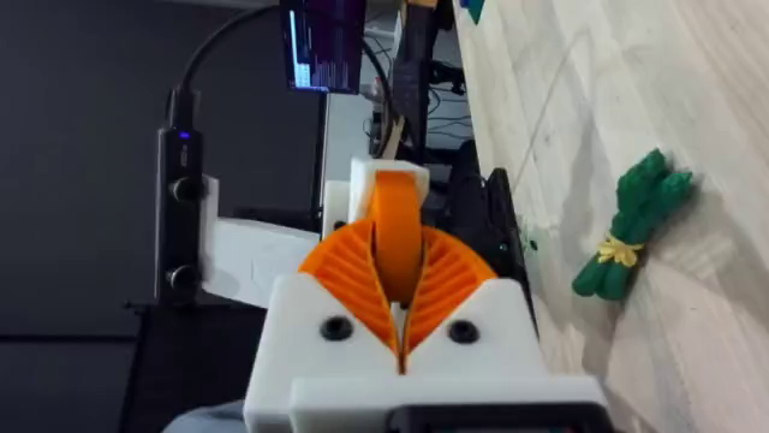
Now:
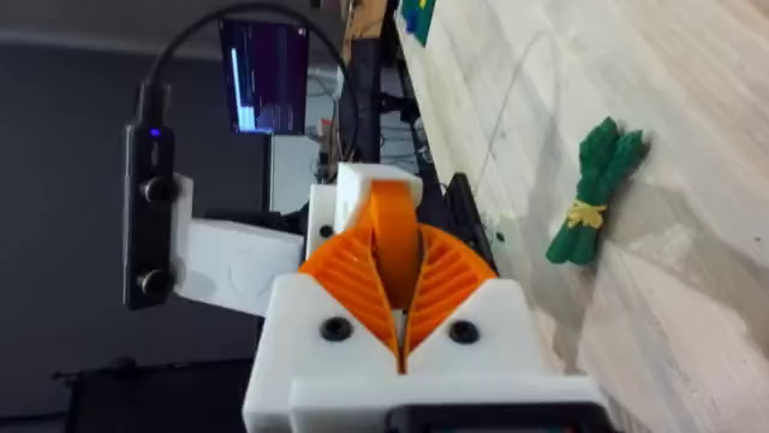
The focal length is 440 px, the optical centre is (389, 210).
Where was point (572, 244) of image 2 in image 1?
[602, 279]
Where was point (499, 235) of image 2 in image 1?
[532, 242]
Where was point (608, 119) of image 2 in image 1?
[655, 153]
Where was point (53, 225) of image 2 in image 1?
[124, 172]
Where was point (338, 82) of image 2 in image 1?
[395, 40]
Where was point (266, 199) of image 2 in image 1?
[318, 156]
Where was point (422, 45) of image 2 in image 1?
[475, 22]
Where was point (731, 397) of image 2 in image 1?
out of view
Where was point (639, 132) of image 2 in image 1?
[688, 175]
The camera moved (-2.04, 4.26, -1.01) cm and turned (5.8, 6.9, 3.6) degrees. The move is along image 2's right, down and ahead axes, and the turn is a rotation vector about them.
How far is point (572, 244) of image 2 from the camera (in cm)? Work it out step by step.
Match in image 1: (602, 279)
Lens distortion: small
Without the rotation = (602, 279) rotated by (-5.8, -6.9, -3.6) degrees = (548, 309)
Disparity in y = 309 - 244 = 65 px
Pixels from centre = 309 - 210 = 99 px
Depth = (focal length * move down - pixels from centre * move ahead) / disparity = (440 * 4.26 - 99 * (-1.01)) / 65 = (1874.4 - (-99.99)) / 65 = 1974.39 / 65 = 30.4 cm
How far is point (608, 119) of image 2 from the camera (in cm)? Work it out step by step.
Match in image 1: (655, 153)
Lens distortion: small
Without the rotation = (655, 153) rotated by (-5.8, -6.9, -3.6) degrees = (583, 186)
Disparity in y = 186 - 119 = 67 px
Pixels from centre = 186 - 210 = -24 px
Depth = (focal length * move down - pixels from centre * move ahead) / disparity = (440 * 4.26 - (-24) * (-1.01)) / 67 = (1874.4 - 24.24) / 67 = 1850.16 / 67 = 27.6 cm
